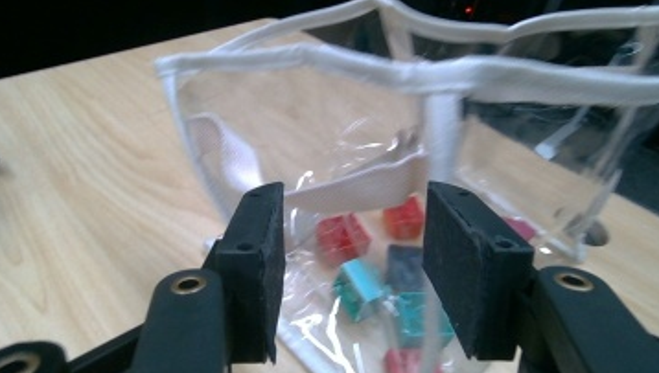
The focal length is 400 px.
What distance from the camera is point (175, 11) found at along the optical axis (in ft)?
4.41

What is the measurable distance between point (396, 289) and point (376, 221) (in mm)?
72

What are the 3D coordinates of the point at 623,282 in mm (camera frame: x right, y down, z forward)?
(249, 81, 342)

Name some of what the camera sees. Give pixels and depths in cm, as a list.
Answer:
- bag [319,56]: 18.0 cm

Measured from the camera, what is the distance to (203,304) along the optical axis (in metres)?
0.06

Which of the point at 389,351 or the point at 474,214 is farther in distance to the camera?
the point at 389,351

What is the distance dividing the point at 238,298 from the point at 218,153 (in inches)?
6.84

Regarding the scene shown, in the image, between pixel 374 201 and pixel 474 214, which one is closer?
pixel 474 214

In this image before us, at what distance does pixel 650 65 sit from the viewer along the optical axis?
245 millimetres

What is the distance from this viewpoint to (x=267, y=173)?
241mm

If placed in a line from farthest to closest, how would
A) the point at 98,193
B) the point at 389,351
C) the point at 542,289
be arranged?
the point at 98,193 > the point at 389,351 > the point at 542,289

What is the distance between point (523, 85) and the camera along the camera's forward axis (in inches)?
5.49

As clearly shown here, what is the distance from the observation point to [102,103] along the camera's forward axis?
0.43m

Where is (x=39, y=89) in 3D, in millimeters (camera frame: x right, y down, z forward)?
(-320, -108, 431)

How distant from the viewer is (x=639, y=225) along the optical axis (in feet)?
1.31

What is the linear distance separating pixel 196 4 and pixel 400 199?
57.35 inches

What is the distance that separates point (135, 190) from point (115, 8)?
1125 millimetres

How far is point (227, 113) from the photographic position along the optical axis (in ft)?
0.78
